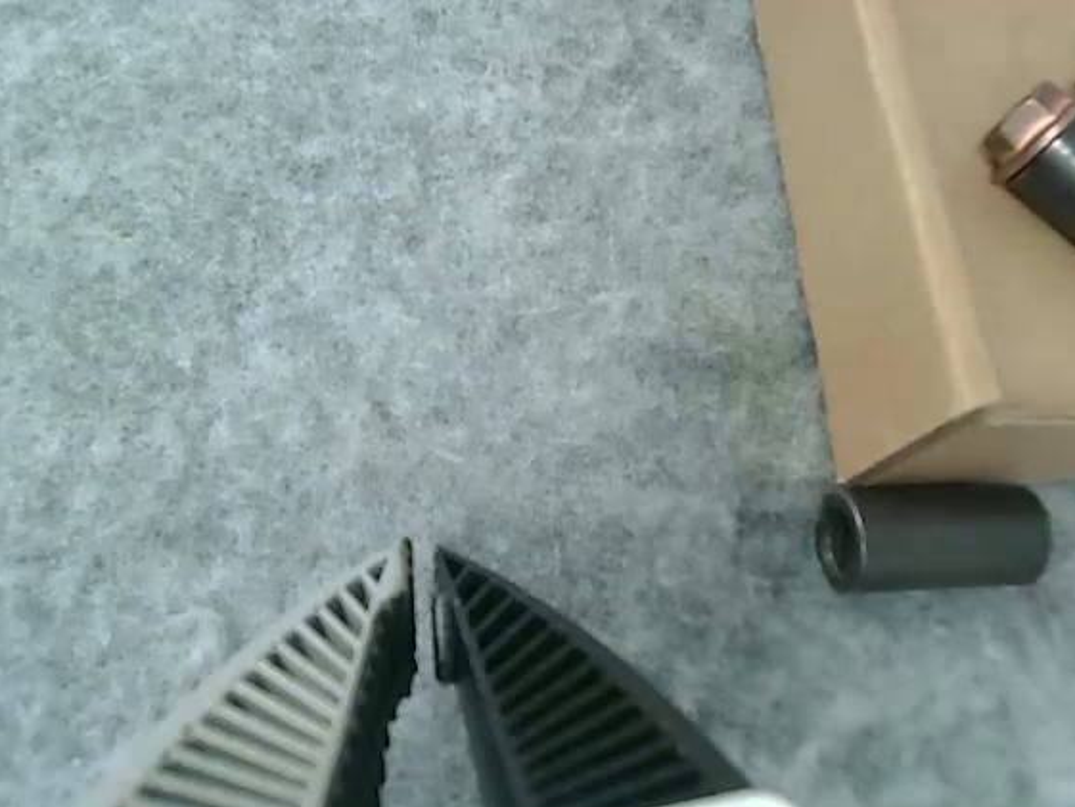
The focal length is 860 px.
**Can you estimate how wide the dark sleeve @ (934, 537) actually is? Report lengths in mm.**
approx. 16 mm

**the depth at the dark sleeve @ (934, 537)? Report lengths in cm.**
approx. 13 cm

